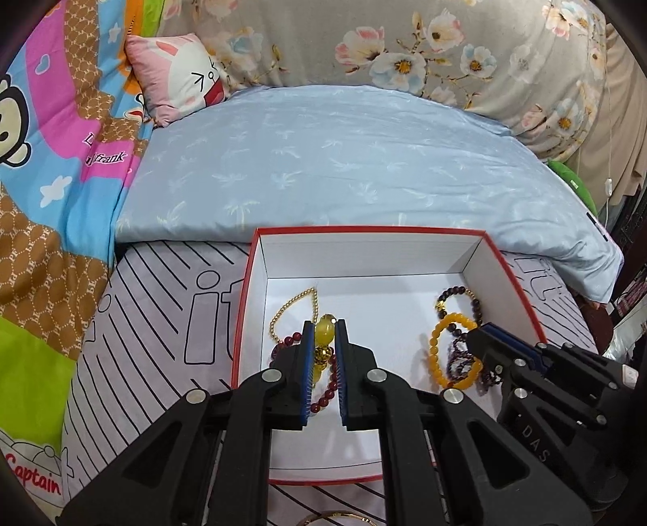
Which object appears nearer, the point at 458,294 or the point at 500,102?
the point at 458,294

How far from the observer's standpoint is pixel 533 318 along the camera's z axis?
150 mm

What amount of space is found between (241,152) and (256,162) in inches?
2.20

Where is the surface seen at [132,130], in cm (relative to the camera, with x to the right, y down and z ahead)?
(-39.9, -27.4, 34.7)

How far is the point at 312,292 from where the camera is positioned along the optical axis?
9.29 inches

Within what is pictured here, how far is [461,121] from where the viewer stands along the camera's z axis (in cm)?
72.7

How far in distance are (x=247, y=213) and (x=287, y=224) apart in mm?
49

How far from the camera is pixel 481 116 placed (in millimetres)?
773

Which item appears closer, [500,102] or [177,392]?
[177,392]

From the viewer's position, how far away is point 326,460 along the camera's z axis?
0.134m

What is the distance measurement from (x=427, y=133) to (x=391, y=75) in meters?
0.431

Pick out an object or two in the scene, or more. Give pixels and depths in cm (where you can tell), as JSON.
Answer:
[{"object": "yellow oval-bead bracelet", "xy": [325, 334]}, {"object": "thin gold bangle", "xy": [332, 514]}, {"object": "light blue pillow", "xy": [344, 161], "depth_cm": 36.1}]

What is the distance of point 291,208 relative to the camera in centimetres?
27.0

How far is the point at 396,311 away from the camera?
22.7cm

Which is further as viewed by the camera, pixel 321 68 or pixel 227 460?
pixel 321 68

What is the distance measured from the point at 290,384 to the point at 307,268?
16.7cm

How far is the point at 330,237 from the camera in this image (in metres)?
0.212

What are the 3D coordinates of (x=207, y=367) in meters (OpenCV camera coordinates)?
(-0.097, 0.088, 0.178)
